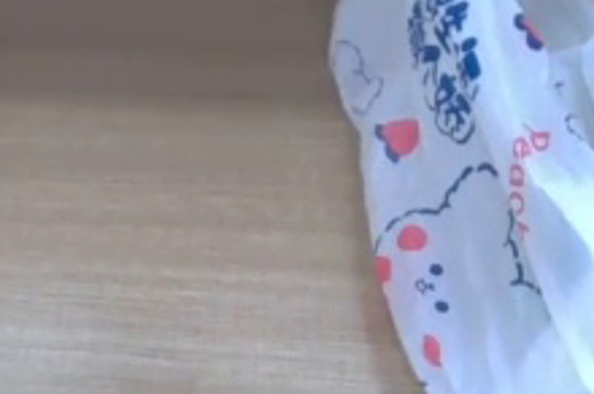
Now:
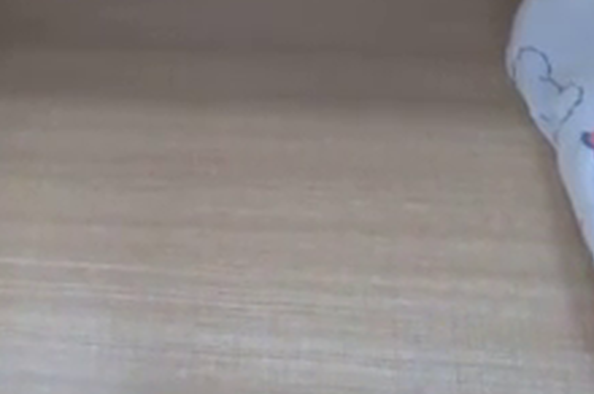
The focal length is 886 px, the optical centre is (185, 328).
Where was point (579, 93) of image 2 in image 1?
[379, 85]
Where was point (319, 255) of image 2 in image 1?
[115, 247]
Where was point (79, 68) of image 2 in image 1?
out of view
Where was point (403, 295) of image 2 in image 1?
[191, 286]
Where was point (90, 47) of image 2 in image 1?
out of view
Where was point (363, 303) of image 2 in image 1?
[150, 294]
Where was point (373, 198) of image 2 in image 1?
[178, 191]
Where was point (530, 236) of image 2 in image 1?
[328, 227]
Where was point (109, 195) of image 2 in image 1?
out of view
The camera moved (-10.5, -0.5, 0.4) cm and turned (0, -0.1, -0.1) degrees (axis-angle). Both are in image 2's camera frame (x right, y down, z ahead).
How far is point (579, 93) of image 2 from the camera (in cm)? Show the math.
In image 1: (379, 85)
Lens distortion: small
With the camera's turn undone = (379, 85) rotated by (0, 0.1, 0.1) degrees = (381, 85)
Disparity in x = 381 - 579 = -198 px
Pixels from centre = 381 - 185 = 196 px
Depth = (focal length * move right - pixels from centre * move ahead) / disparity = (886 * (-10.5) - 196 * 0.4) / (-198) = (-9303 - 78.4) / (-198) = -9381.4 / (-198) = 47.4 cm
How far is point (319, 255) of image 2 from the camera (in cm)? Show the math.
In image 1: (115, 247)
Lens distortion: small
With the camera's turn undone = (115, 247) rotated by (0, 0.1, 0.1) degrees = (117, 247)
Disparity in x = 117 - 319 = -202 px
Pixels from centre = 117 - 185 = -68 px
Depth = (focal length * move right - pixels from centre * move ahead) / disparity = (886 * (-10.5) - (-68) * 0.4) / (-202) = (-9303 - (-27.2)) / (-202) = -9275.8 / (-202) = 45.9 cm
